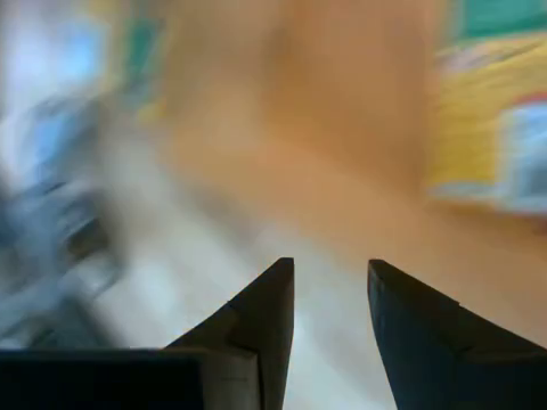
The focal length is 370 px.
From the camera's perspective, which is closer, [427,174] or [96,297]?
[427,174]

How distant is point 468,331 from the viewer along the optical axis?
0.06 meters

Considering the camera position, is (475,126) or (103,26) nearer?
(475,126)

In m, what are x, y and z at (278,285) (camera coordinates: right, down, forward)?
(0.001, 0.019, 0.086)

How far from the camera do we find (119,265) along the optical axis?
0.36 metres

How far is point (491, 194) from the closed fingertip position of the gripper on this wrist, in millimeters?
84

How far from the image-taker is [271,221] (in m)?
0.24

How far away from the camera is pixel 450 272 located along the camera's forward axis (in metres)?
0.18

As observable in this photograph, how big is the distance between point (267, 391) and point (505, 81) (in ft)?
0.45

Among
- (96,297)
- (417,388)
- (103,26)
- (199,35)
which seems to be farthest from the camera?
(96,297)

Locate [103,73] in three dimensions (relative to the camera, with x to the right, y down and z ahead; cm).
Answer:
(-13.7, -10.6, 30.5)

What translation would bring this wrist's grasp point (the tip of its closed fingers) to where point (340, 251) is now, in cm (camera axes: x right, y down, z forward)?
(2.3, 0.8, 11.2)

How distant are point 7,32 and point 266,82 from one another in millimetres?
307

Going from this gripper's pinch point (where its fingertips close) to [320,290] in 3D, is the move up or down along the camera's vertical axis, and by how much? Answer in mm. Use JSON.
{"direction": "down", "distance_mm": 35}

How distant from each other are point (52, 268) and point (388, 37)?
33.1 cm

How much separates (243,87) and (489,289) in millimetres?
179

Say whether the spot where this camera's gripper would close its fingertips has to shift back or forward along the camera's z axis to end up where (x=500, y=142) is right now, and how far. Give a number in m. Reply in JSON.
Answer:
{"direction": "forward", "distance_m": 0.030}

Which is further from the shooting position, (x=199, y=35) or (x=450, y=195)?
(x=199, y=35)

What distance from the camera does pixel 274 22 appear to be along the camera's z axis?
0.677 feet

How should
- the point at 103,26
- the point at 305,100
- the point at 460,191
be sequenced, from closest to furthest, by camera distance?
the point at 460,191, the point at 305,100, the point at 103,26

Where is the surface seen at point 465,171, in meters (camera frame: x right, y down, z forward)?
(0.081, -0.014, 0.150)

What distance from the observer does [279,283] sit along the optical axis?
0.09 meters

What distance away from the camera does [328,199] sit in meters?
0.22

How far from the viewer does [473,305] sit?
0.600 feet

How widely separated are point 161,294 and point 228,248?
104 mm

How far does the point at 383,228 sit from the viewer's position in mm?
201

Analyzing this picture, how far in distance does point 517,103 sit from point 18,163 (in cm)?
47.6
